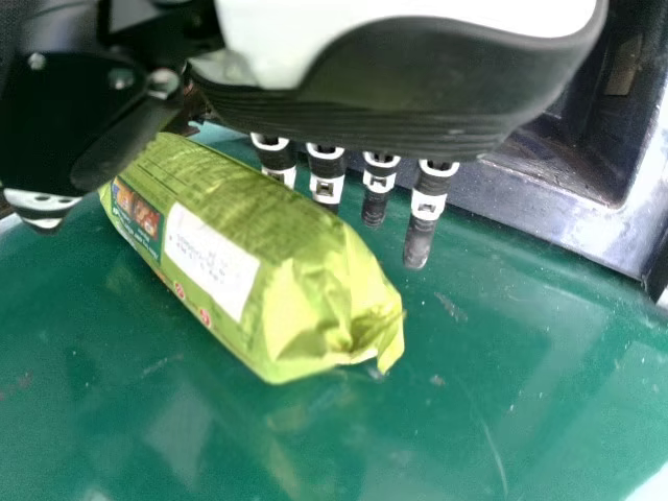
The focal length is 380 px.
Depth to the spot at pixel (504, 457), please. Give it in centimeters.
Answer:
10.2 cm
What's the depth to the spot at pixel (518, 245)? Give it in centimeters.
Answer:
22.9 cm
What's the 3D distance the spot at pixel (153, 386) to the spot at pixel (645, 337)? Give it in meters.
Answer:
0.231 m
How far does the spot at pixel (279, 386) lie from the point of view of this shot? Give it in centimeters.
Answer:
11.6 cm
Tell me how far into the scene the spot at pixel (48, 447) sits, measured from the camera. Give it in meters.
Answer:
0.075 m
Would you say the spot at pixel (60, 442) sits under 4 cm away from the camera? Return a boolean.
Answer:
false
